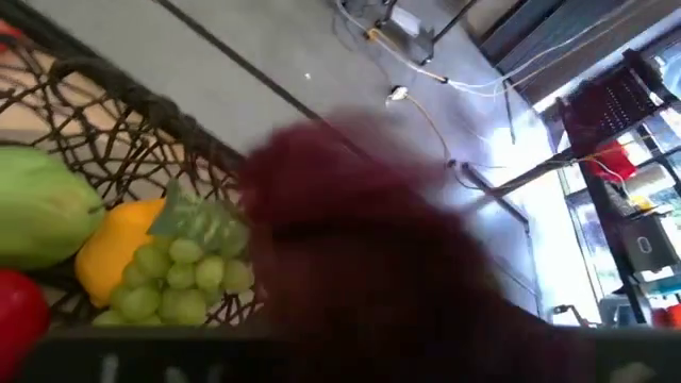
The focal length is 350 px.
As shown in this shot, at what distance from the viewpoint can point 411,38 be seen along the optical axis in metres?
2.93

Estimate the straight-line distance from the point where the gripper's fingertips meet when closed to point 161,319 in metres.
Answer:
0.18

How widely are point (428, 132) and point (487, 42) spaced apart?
2.42 meters

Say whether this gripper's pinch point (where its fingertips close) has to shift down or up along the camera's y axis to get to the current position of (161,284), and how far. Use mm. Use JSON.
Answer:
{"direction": "down", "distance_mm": 42}

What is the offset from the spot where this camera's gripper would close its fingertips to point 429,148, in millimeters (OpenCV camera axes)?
(620, -310, 2302)

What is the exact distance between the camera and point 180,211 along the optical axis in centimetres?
21.2

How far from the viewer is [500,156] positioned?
3071mm

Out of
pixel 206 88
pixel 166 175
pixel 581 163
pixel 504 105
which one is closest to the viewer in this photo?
pixel 166 175

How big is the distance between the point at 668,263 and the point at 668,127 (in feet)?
2.78

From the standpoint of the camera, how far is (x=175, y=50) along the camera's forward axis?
1488mm

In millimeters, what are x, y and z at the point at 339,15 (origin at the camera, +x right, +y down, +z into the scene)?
(8, -1317, 2593)

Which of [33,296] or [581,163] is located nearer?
[33,296]

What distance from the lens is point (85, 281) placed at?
22.5 cm

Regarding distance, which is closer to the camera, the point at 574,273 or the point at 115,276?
the point at 115,276

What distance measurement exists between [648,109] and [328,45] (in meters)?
1.81

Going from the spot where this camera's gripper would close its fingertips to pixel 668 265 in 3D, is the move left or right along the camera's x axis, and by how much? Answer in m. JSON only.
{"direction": "right", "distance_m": 1.377}

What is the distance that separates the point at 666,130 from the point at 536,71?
8.359 ft

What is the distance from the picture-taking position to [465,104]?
10.402 feet

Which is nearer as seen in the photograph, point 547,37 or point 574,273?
point 574,273

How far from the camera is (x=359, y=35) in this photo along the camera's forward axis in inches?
103.34

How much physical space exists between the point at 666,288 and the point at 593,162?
2.359ft

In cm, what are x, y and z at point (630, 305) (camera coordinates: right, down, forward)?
(123.4, 49.0, 144.3)

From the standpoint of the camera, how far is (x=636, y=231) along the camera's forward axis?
1.58 metres

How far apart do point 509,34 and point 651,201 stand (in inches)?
111.41

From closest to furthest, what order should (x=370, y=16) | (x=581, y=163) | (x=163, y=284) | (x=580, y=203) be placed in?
(x=163, y=284) < (x=581, y=163) < (x=370, y=16) < (x=580, y=203)

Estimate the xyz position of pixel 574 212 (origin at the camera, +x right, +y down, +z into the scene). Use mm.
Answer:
(2209, 208, 3213)

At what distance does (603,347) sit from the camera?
3.5 centimetres
